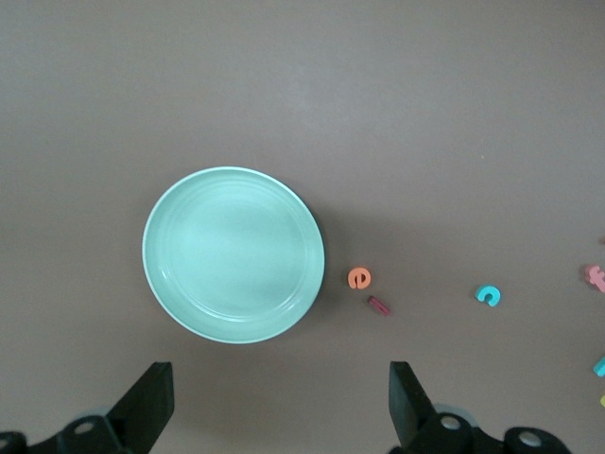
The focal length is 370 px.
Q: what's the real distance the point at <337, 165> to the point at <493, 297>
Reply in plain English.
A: The direct distance between the point at <337, 165> and the point at <493, 297> works out to 23.1 centimeters.
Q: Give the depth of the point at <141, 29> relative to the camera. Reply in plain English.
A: The depth of the point at <141, 29> is 37.1 centimeters.
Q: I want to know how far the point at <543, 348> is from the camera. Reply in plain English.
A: The point at <543, 348> lies at roughly 42.8 centimeters from the camera.
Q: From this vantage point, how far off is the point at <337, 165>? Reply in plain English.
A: The distance between the lens and the point at <337, 165> is 39.3 centimeters.
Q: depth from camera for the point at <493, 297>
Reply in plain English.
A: The distance between the lens and the point at <493, 297> is 41.0 centimeters.
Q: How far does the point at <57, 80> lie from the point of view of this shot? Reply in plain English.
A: The point at <57, 80> sits 38.5 centimeters from the camera.
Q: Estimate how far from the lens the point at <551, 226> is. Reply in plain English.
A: The point at <551, 226> lies at roughly 39.8 centimeters from the camera.
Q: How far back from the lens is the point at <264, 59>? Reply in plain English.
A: The image puts the point at <264, 59> at a depth of 37.3 centimeters.
